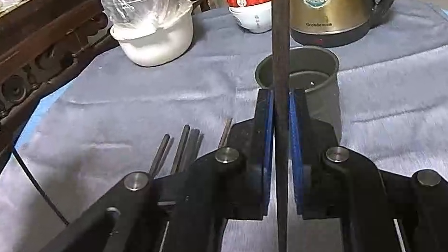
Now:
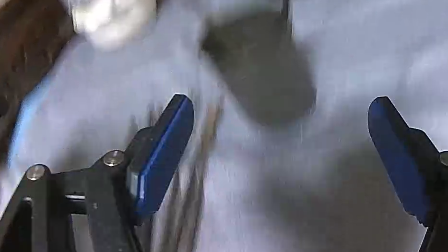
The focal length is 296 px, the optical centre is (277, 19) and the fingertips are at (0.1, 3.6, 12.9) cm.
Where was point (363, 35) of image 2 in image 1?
[386, 88]
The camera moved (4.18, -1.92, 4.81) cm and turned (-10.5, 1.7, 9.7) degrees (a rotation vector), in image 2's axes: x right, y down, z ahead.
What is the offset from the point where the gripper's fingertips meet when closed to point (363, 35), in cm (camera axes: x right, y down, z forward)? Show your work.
Match in image 1: (386, 88)
Lens distortion: too large to triangulate
Depth ≈ 33.1 cm
Right of the camera ≈ 10.0 cm
Down from the camera ≈ 1.8 cm
From the fingertips = (right, down, depth) − fingertips = (10.0, 1.8, 33.1) − (0.1, 3.6, 12.9) = (9.9, -1.8, 20.2) cm
Between the fingers? no
